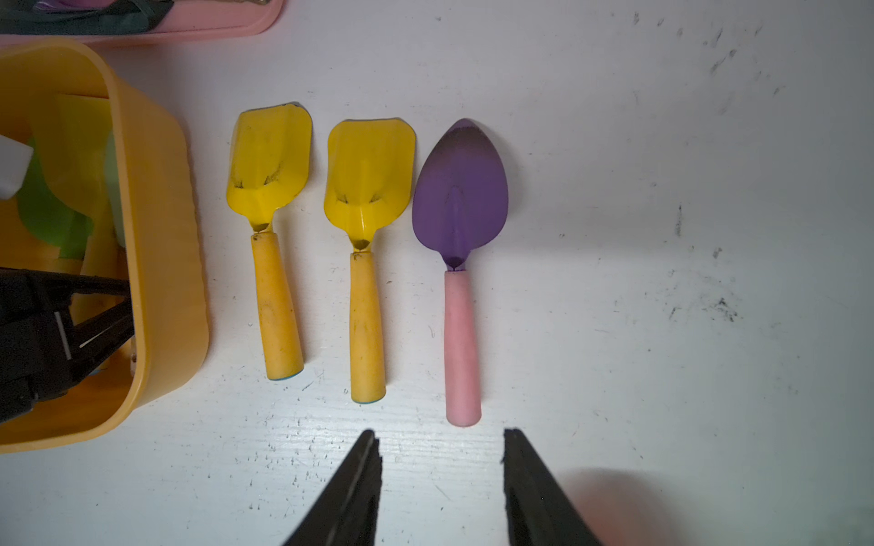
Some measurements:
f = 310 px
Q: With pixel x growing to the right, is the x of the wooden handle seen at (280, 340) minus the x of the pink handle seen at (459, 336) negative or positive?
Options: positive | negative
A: negative
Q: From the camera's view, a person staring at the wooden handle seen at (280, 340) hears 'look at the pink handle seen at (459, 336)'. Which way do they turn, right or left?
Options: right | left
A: right
